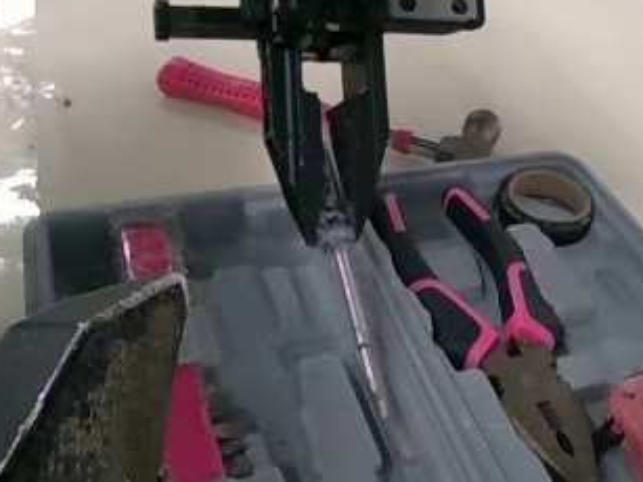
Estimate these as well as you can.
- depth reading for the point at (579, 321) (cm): 30.1
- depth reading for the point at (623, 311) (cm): 30.4
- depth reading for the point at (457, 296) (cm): 29.7
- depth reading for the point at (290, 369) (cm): 27.8
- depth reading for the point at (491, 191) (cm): 35.3
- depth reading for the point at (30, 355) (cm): 7.1
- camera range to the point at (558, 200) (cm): 35.4
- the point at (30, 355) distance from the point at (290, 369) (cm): 21.0
